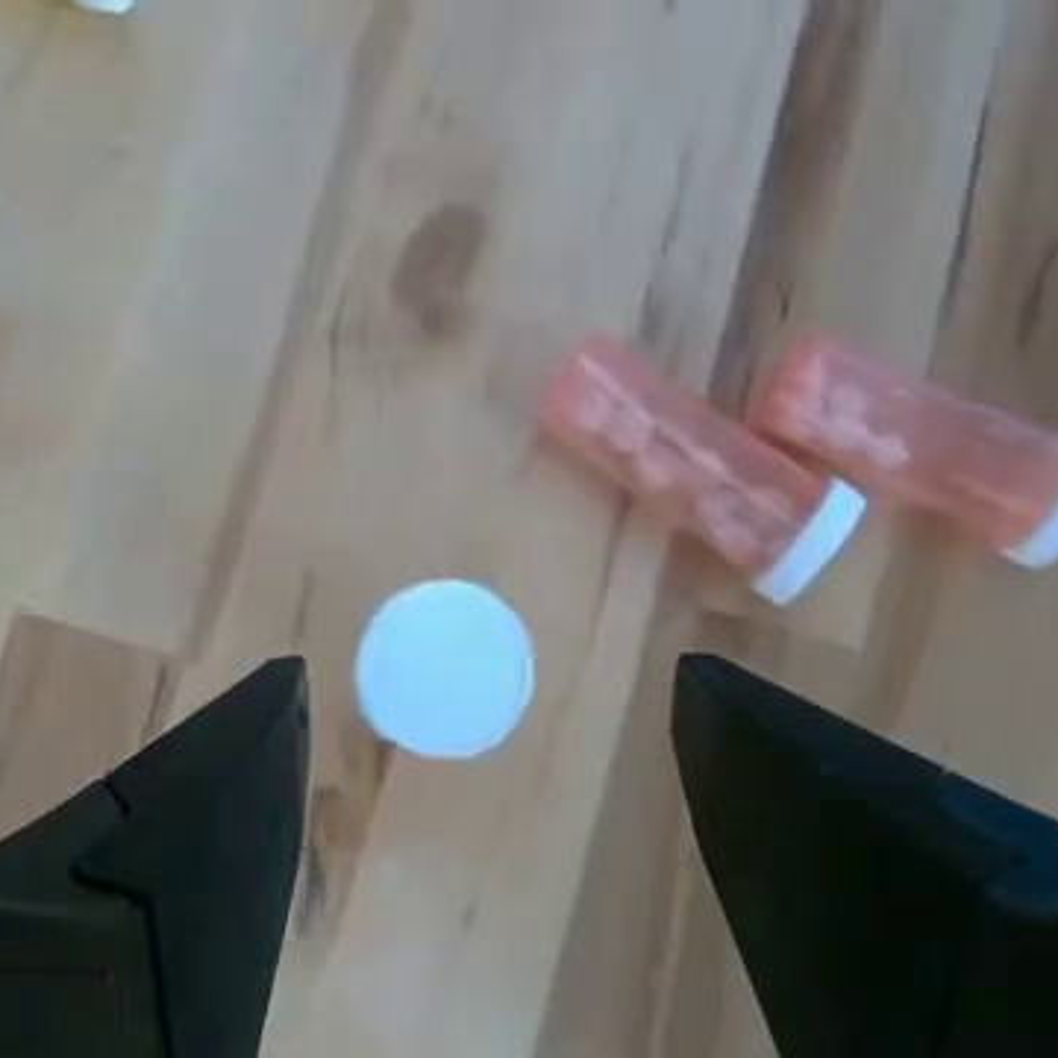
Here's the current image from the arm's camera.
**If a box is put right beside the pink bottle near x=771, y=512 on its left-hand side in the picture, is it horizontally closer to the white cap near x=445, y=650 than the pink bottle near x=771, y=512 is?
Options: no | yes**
yes

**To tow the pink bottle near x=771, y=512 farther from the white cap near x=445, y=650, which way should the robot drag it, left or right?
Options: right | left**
right

